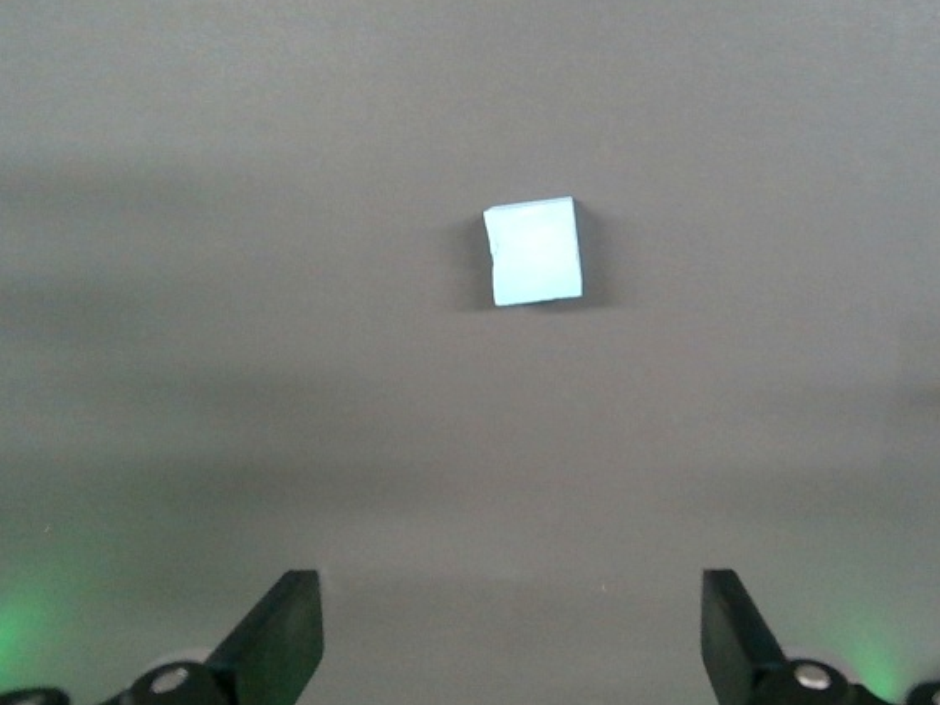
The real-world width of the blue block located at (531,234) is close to 0.06 metres.
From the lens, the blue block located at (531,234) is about 0.42 metres away.
